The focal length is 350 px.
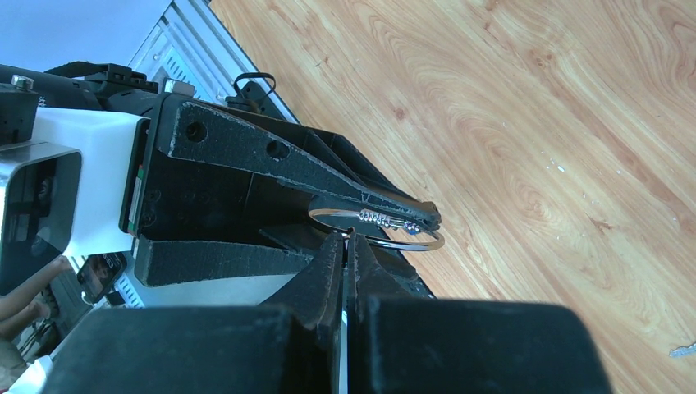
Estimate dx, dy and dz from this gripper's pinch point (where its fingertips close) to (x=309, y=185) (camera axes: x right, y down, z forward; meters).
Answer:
(-0.009, -0.022, 0.004)

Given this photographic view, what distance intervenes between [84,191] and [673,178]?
0.491 metres

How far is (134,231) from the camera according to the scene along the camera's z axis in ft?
0.457

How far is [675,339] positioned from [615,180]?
0.583 ft

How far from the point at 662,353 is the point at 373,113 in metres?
0.422

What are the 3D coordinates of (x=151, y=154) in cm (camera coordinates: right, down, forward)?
(-7.3, -1.5, 13.3)

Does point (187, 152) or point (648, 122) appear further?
point (648, 122)

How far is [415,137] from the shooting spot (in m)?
0.452

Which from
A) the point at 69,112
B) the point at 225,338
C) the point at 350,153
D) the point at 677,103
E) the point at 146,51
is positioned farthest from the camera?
the point at 146,51

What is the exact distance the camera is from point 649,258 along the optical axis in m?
0.372

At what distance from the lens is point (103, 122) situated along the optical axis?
12.8 centimetres

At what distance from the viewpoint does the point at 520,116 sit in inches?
15.96

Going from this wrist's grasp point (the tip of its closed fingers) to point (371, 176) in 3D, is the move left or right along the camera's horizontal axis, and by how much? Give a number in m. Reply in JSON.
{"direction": "right", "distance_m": 0.020}

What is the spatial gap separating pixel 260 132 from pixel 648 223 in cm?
42.7

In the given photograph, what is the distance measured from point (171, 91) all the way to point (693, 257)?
19.31 inches

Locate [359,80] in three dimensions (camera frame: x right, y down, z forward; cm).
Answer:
(2.0, -15.4, 47.4)

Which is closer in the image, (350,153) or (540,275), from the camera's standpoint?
(350,153)

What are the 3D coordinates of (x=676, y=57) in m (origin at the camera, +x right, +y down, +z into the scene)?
(0.332, -0.137, 0.349)

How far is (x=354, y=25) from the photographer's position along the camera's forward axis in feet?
1.541

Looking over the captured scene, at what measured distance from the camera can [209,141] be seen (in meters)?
0.133

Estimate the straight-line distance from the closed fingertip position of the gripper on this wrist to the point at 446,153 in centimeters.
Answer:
32.7

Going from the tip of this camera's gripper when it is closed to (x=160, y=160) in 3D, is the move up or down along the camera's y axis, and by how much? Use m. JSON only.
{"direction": "up", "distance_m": 0.031}

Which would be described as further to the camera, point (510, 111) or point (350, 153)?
point (510, 111)

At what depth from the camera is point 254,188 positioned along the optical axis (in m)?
0.166

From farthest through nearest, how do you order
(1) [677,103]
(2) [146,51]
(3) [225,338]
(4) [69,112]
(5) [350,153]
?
1. (2) [146,51]
2. (1) [677,103]
3. (5) [350,153]
4. (4) [69,112]
5. (3) [225,338]

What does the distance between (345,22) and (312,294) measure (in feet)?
1.537

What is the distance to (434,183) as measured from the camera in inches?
17.65
